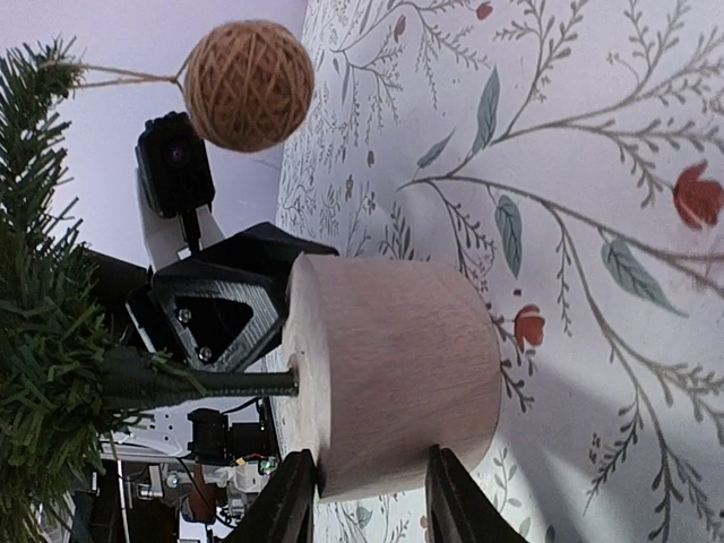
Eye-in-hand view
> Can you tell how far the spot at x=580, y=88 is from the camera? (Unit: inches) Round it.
3 in.
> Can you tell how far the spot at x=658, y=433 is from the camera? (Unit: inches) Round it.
2 in.
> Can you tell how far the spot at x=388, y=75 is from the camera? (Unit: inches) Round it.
7 in.
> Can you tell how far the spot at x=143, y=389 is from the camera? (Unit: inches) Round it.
4 in.
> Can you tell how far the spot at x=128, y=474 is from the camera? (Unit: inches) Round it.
32 in.
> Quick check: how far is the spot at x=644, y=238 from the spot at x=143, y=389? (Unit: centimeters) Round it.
13 cm.
